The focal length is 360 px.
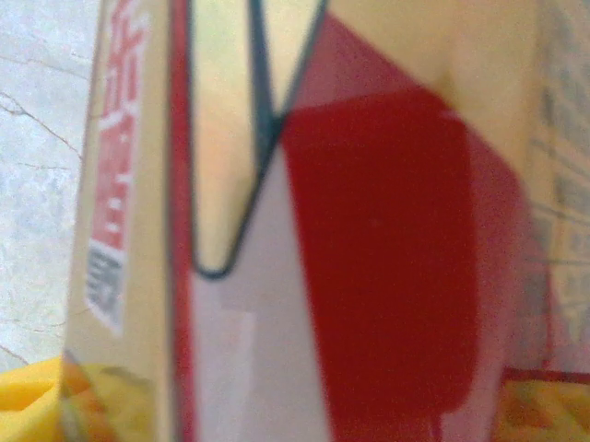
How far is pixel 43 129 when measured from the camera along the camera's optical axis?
9.0cm

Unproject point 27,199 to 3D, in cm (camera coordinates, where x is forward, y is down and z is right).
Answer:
(9.1, -0.6, -6.7)

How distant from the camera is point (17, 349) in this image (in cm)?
9.4

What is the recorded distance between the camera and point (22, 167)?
9.1cm

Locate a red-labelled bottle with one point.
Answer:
(369, 259)

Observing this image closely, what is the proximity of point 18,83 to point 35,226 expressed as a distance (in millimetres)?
36

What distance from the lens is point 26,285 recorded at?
0.304 ft

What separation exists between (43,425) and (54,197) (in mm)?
55

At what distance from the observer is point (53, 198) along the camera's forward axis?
0.299 ft

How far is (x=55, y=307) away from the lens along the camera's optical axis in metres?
0.093

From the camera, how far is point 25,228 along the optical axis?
0.301ft

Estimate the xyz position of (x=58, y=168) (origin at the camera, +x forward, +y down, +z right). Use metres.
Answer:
(0.091, -0.014, -0.059)

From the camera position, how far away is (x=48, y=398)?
2.57 inches
